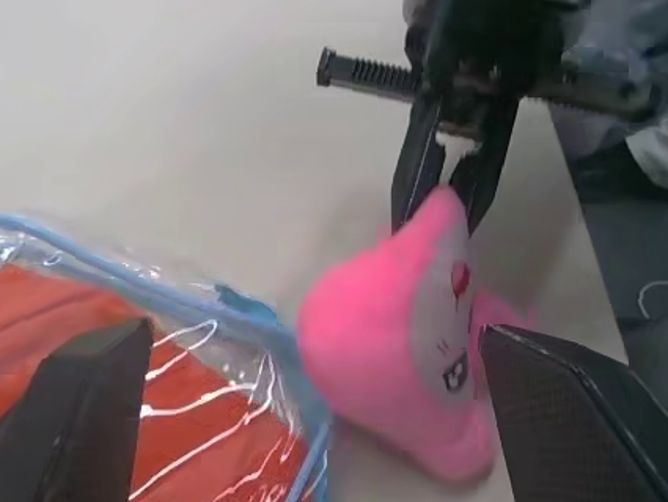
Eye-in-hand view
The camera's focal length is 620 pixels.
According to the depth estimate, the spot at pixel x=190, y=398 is 23 cm from the camera.
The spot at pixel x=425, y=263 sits 20 cm from the camera.
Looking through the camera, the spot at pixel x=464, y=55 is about 22 cm away.
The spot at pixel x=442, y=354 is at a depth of 20 cm.
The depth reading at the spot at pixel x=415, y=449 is 22 cm.
